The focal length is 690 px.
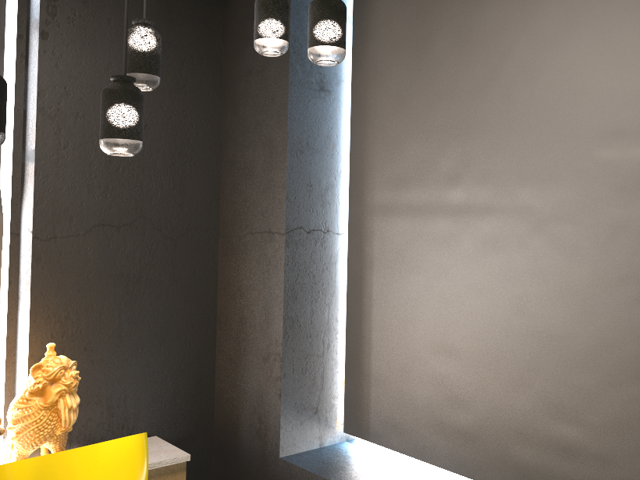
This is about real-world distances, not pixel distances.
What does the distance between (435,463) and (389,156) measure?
1602mm

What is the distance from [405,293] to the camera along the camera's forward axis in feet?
12.0

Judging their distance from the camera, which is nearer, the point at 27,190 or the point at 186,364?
the point at 27,190

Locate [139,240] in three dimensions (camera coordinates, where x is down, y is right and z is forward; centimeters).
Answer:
(0, -103, 395)

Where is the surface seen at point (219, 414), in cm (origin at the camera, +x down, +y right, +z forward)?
(106, -61, 426)

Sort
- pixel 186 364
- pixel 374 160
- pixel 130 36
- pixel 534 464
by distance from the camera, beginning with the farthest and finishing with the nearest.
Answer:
pixel 186 364, pixel 374 160, pixel 534 464, pixel 130 36

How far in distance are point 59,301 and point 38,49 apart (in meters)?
1.32

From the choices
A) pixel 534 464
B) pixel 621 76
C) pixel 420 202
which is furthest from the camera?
pixel 420 202

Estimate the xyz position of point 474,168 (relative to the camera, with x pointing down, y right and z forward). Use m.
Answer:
(-0.35, 0.74, 3.30)

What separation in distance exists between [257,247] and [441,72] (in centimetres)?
142

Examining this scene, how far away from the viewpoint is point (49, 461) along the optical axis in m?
2.64

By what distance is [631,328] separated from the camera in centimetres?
272

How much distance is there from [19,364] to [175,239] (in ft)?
3.48

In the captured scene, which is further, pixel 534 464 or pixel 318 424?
pixel 318 424

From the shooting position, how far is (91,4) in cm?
372

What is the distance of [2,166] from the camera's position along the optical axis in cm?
384

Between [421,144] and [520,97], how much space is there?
2.04 ft

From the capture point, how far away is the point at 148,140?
3965mm

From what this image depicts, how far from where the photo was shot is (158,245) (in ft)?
13.2

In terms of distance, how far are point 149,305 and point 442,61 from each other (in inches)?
83.6

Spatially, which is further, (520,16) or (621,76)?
(520,16)

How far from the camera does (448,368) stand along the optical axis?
343cm

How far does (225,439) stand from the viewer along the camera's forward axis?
421 cm
